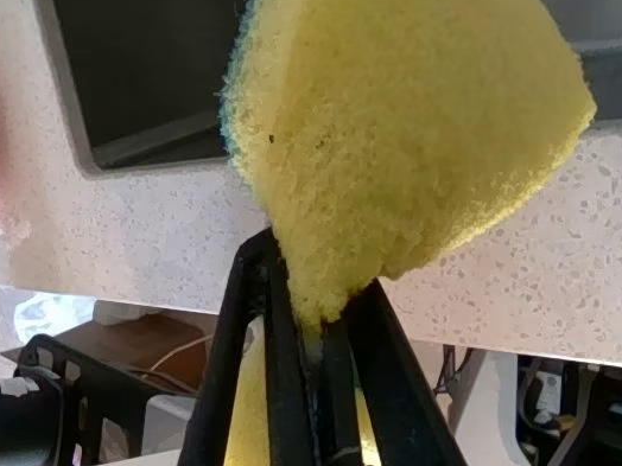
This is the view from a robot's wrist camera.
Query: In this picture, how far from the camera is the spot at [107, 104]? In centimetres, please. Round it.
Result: 59 centimetres
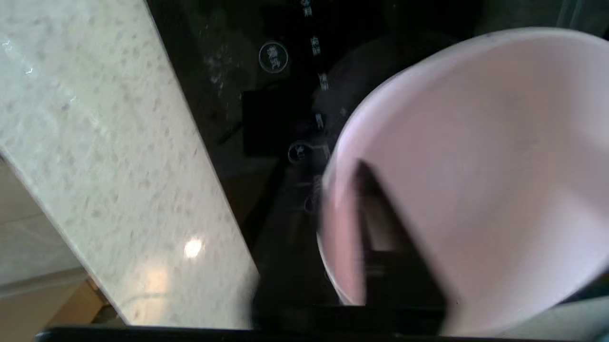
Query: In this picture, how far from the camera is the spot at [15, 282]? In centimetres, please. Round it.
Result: 122 centimetres
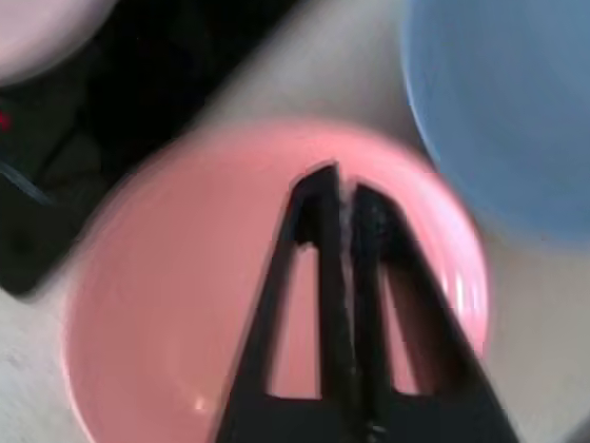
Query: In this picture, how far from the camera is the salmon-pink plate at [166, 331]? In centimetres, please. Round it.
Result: 32 centimetres
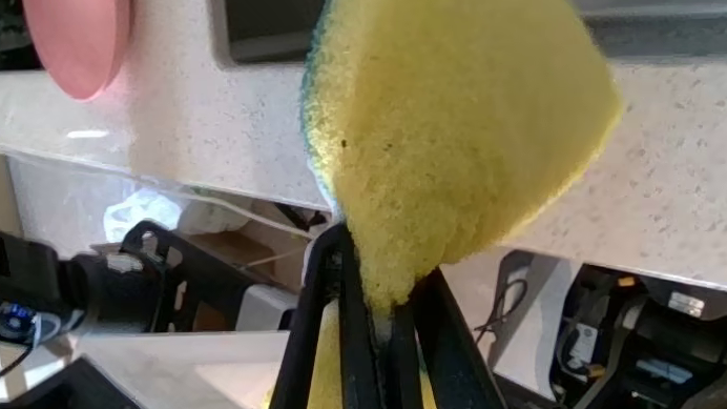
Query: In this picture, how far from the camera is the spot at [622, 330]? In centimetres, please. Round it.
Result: 106 centimetres
